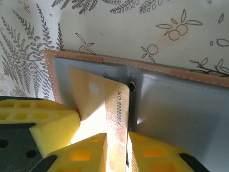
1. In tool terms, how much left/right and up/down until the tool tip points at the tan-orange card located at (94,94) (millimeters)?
16 millimeters left and 25 millimeters up
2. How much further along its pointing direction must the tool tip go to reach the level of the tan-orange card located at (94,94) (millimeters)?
18 millimeters
